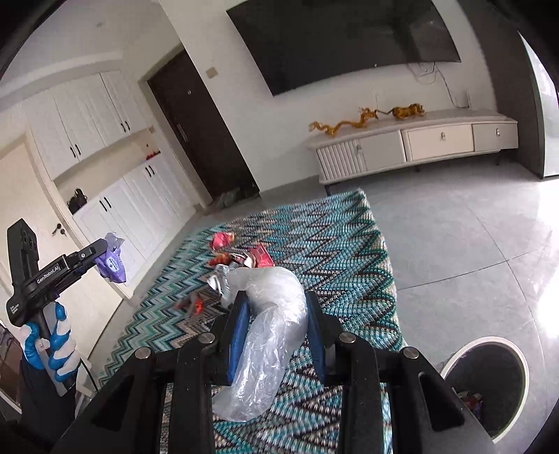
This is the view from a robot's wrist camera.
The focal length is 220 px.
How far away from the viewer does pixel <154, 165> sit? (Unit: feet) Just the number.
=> 6.9
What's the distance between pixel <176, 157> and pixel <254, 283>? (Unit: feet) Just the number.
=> 8.9
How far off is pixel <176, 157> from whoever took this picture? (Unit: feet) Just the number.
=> 7.5
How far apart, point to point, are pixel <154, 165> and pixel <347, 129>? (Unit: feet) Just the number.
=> 6.8
